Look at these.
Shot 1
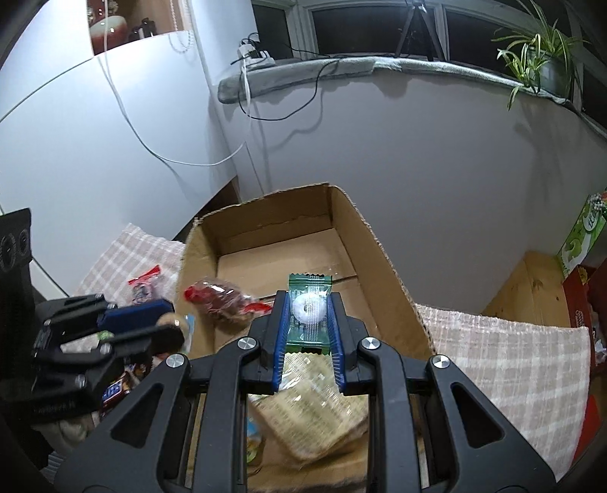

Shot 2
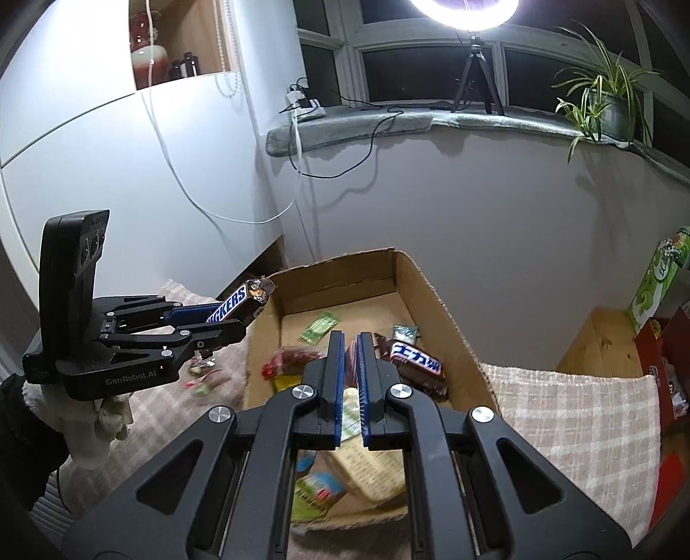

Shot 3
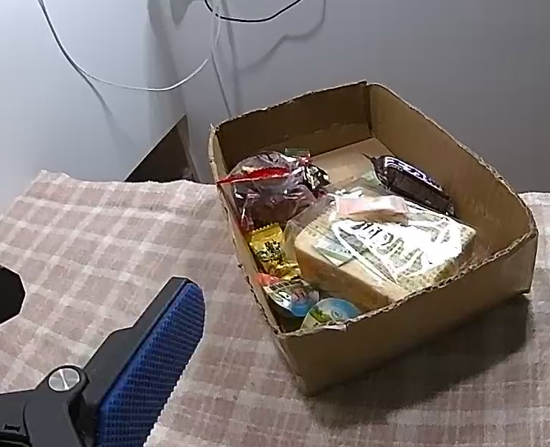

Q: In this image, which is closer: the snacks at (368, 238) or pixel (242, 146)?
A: The snacks at (368, 238).
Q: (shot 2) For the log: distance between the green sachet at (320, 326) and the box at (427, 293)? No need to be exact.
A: 12 cm.
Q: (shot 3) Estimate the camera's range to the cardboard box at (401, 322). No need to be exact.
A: 23 cm.
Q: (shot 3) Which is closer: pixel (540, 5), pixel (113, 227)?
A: Pixel (113, 227).
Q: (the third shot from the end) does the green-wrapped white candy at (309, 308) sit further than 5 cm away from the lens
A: Yep.
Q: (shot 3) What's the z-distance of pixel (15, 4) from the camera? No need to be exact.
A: 49 cm.
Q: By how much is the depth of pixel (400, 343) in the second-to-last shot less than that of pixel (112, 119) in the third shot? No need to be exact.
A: 51 cm.
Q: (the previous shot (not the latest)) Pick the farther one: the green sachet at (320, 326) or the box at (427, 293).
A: The green sachet.
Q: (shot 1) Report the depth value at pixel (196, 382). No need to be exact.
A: 6 cm.
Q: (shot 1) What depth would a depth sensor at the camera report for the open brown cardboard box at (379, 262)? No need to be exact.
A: 18 cm.
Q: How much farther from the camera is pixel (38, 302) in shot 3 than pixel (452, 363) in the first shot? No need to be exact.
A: 31 cm.
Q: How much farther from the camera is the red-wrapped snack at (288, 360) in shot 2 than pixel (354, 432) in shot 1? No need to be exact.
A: 12 cm.
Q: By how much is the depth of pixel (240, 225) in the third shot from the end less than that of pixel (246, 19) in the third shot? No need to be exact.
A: 47 cm.
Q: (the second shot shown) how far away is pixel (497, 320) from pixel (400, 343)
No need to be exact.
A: 60 cm.
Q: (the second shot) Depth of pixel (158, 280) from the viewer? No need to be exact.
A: 45 cm.
